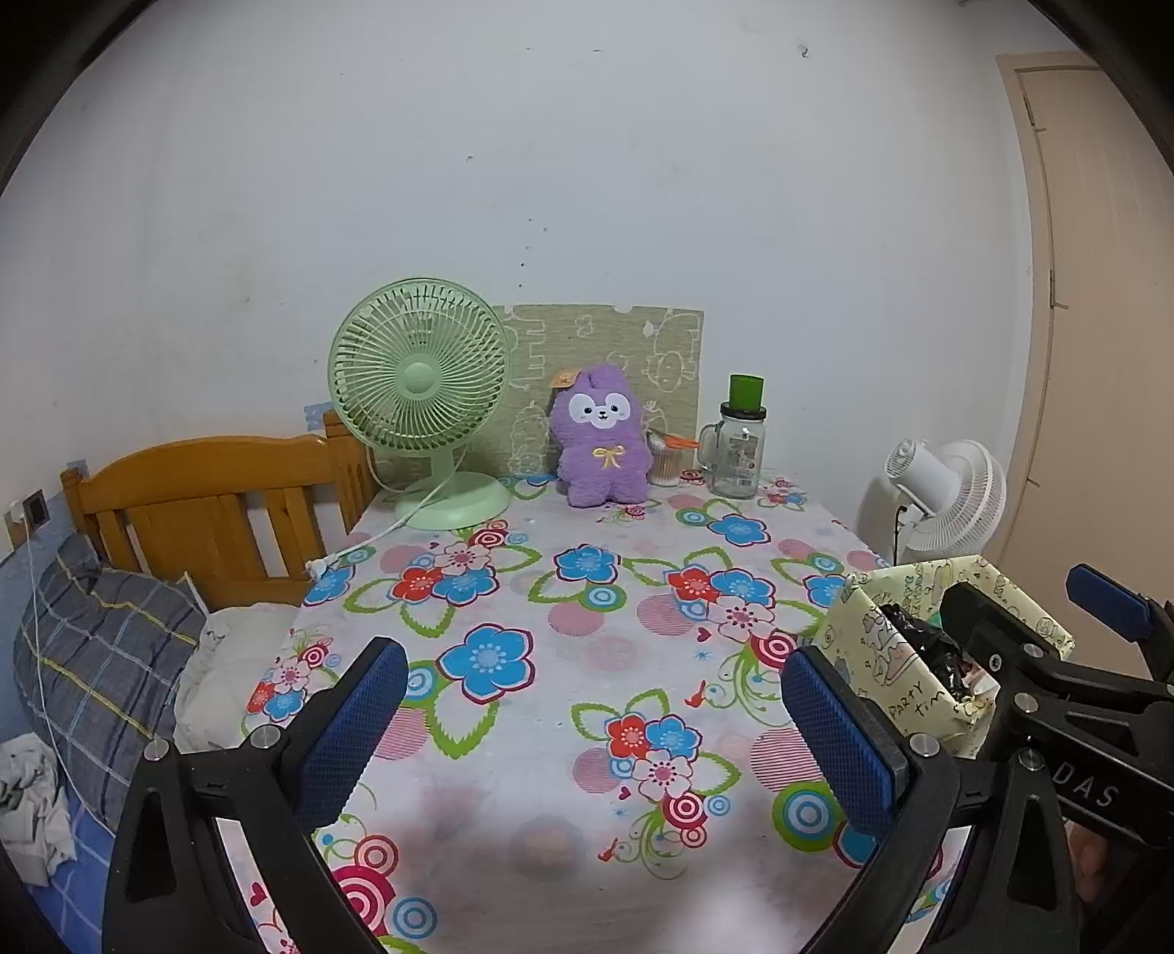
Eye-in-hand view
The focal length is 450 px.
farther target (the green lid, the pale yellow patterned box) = The green lid
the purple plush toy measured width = 12.2 cm
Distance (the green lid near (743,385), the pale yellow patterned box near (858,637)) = 43.7 cm
